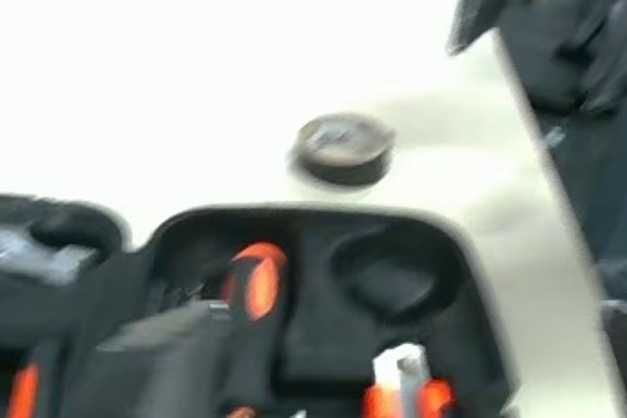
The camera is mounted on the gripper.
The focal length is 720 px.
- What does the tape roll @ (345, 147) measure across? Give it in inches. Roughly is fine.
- 2 inches
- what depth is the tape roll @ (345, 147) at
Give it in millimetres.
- 397 millimetres
